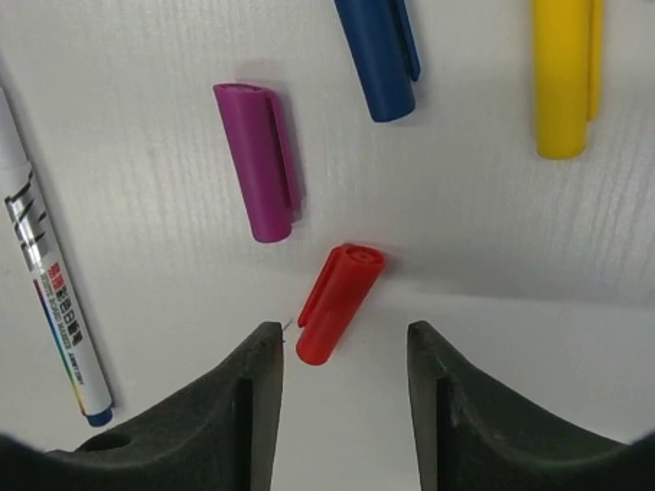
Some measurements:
If the picture were rotated 90 degrees clockwise, would the purple cap at <250, 107> appear above or below the red cap at <354, 266>?
[A] below
[B] above
B
If you scatter-plot the objects' pixel coordinates on matplotlib's default y-up axes without inverting them, which of the red cap at <354, 266> or the purple cap at <250, 107> is plotted lower?
[A] the purple cap
[B] the red cap
A
When pixel columns are numbered from the right, which object has the smaller column index, the red cap at <354, 266> or the purple cap at <250, 107>?
[A] the red cap
[B] the purple cap
A
